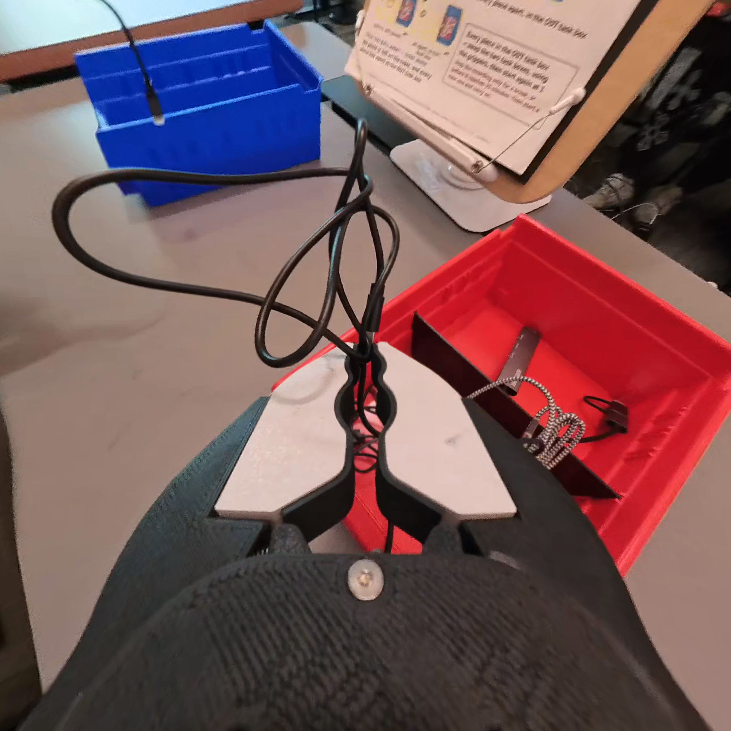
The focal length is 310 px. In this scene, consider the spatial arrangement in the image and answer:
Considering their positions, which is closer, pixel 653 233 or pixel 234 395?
pixel 234 395

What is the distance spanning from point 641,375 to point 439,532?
327mm

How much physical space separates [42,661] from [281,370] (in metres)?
0.273

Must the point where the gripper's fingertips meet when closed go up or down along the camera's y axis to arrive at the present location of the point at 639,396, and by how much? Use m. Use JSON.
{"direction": "down", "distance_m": 0.037}

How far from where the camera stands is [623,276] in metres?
0.257

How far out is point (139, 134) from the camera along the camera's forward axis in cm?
35.9

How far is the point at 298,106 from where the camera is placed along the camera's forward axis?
0.413 metres

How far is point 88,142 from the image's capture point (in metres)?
0.504

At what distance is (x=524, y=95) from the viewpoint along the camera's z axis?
289 mm

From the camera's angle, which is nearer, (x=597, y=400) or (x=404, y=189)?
(x=597, y=400)

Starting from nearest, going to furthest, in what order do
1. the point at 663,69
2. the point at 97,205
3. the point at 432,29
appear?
1. the point at 432,29
2. the point at 97,205
3. the point at 663,69

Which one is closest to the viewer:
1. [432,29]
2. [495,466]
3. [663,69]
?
[495,466]

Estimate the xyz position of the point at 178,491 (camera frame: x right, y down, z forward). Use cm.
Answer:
(-4.1, 2.8, 6.8)

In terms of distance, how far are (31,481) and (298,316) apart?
331 millimetres

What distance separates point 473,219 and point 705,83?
154.4 cm

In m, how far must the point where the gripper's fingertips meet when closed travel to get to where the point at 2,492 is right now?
0.354

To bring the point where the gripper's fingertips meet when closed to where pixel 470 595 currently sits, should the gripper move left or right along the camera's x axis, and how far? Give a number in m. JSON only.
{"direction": "right", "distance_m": 0.016}

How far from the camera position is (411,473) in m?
0.072

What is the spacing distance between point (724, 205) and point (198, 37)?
2.258m

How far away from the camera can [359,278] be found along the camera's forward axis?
1.269ft

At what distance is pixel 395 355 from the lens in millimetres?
117

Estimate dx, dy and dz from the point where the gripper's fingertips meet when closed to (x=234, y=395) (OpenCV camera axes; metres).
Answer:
(-0.134, 0.039, 0.169)

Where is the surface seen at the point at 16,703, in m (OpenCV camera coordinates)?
(-0.286, 0.276, 0.251)

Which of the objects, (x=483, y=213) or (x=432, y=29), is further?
(x=483, y=213)

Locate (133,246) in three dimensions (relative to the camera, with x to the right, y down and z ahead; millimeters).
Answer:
(-305, -157, 404)

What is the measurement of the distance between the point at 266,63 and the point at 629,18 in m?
0.522

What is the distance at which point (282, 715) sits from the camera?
38 mm
